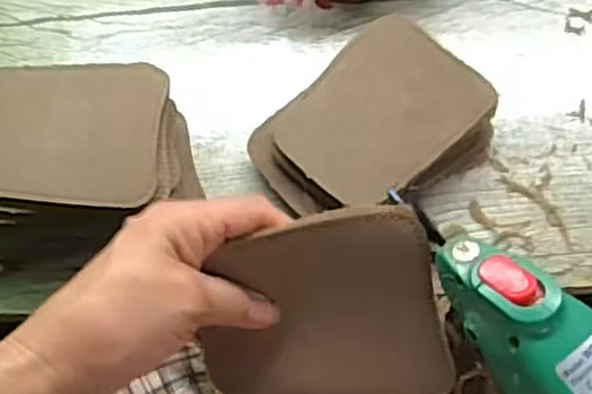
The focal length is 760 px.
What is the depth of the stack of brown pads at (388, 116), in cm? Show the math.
Edge pixels: (295, 215), (460, 59)
Real size ≈ 13.8 cm
Apparent size = √((460 − 295)² + (215 − 59)²) = 227 px
Distance = focal length × real size / apparent size = 760 × 13.8 / 227 = 46.2 cm
